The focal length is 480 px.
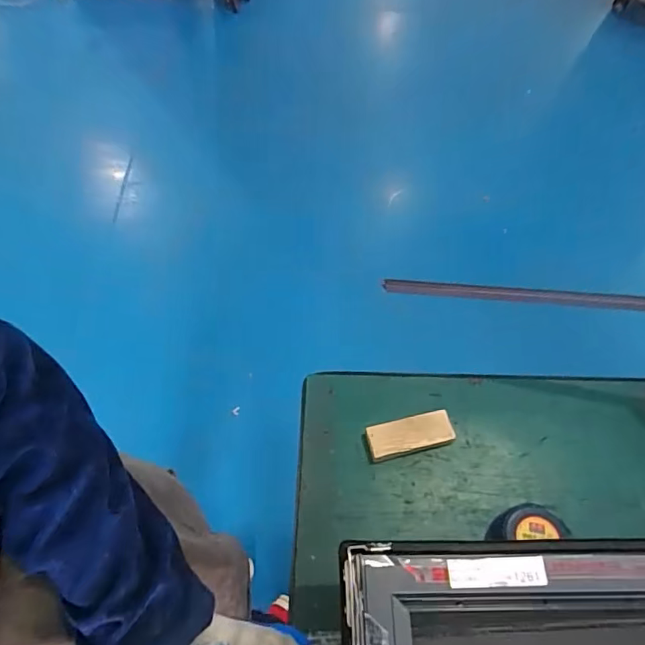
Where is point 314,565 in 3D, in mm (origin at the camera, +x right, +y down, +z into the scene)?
(-8, 246, 483)

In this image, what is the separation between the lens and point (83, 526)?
0.331 m

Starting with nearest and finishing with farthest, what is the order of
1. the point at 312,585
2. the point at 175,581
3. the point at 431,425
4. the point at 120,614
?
the point at 120,614
the point at 175,581
the point at 312,585
the point at 431,425

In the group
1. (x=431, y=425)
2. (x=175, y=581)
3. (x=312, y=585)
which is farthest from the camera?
(x=431, y=425)

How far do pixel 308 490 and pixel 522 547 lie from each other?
22.3 centimetres

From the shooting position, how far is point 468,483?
20.60 inches

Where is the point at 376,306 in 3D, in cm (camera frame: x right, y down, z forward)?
(27.9, -8.4, 247.2)

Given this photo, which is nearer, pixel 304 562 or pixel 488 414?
pixel 304 562

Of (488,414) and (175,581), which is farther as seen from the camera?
(488,414)

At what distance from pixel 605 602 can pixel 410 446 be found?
0.222 m

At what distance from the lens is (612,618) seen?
357mm

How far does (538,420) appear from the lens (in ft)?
1.834

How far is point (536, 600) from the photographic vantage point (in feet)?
1.153

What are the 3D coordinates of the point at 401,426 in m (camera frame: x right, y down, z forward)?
(0.089, 0.118, 0.540)

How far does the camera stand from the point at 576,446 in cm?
54.1

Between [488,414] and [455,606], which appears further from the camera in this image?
[488,414]

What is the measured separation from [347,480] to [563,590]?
0.235 m

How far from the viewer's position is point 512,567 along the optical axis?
0.353m

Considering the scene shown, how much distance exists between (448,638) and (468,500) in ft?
0.575

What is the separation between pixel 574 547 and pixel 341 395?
291mm

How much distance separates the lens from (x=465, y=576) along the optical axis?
0.351 meters

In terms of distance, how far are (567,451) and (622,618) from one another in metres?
0.203

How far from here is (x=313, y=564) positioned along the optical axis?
484 millimetres
